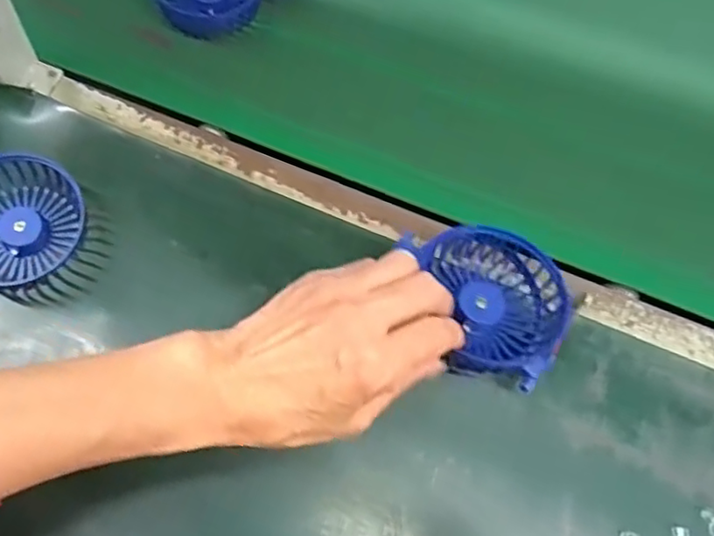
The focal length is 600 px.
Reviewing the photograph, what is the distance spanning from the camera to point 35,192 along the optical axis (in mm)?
391

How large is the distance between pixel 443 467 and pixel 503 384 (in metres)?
0.066

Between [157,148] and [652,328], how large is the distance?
1.194 feet

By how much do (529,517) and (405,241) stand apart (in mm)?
180

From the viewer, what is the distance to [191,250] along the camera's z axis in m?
0.405

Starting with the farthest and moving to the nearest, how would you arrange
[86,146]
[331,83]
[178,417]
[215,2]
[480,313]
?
[331,83] → [215,2] → [86,146] → [480,313] → [178,417]

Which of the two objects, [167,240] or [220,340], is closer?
[220,340]

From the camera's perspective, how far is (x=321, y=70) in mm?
813

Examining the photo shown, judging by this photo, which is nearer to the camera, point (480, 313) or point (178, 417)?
point (178, 417)

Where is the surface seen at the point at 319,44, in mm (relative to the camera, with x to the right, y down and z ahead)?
(-51, -297, 788)

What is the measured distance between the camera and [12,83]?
409 mm

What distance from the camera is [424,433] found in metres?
0.404

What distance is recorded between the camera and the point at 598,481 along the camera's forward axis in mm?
394

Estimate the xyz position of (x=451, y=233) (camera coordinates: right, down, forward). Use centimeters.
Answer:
(5.6, -2.2, 38.0)

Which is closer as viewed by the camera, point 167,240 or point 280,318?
point 280,318

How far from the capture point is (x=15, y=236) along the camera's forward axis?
366mm

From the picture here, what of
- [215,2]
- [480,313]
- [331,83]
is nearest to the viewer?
[480,313]

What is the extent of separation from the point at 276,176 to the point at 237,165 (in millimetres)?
30

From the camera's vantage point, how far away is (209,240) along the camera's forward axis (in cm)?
40.9

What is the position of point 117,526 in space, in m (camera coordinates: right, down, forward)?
(-0.154, 0.166, 0.375)

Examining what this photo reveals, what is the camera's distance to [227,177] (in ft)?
1.384

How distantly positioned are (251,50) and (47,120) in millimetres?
382

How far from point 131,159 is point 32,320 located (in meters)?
0.130
